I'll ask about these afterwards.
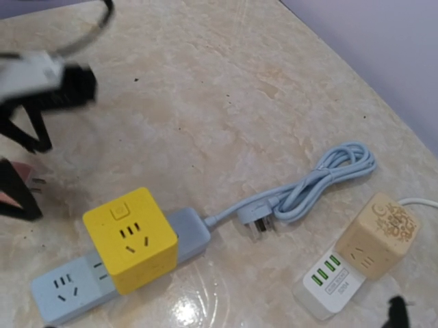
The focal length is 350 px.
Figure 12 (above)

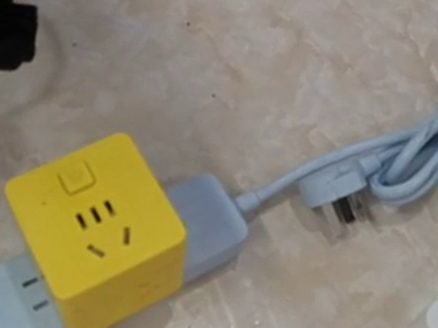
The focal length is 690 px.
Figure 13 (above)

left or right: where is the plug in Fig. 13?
left
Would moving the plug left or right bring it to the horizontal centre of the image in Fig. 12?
left
